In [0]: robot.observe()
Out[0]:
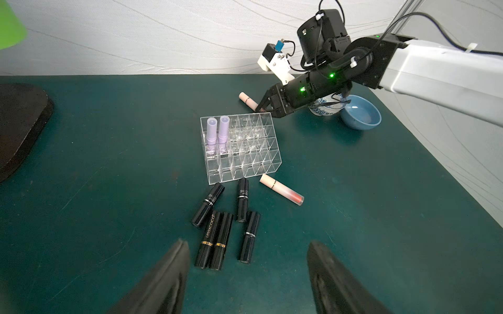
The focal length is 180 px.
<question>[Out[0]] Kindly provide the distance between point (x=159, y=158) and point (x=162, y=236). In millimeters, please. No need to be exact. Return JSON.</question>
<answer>{"result_mm": 135}</answer>
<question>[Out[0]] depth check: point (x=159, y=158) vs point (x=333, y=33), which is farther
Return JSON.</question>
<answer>{"result": "point (x=159, y=158)"}</answer>
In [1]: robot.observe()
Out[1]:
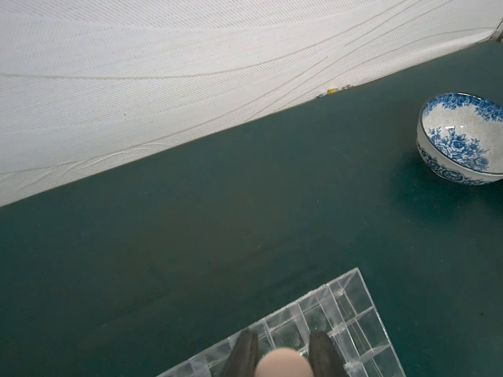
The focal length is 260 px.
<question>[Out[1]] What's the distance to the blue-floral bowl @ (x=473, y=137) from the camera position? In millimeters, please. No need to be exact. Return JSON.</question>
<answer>{"result_mm": 274}</answer>
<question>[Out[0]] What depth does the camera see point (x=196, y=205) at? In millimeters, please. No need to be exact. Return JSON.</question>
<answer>{"result_mm": 310}</answer>
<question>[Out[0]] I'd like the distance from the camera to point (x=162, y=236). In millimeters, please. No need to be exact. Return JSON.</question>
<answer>{"result_mm": 274}</answer>
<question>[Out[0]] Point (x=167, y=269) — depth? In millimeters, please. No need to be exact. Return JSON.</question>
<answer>{"result_mm": 73}</answer>
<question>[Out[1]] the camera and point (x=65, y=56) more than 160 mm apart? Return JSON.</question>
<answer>{"result": true}</answer>
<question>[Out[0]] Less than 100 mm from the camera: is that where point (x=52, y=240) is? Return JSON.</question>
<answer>{"result": false}</answer>
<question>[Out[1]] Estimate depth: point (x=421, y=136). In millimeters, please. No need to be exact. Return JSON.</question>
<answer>{"result_mm": 257}</answer>
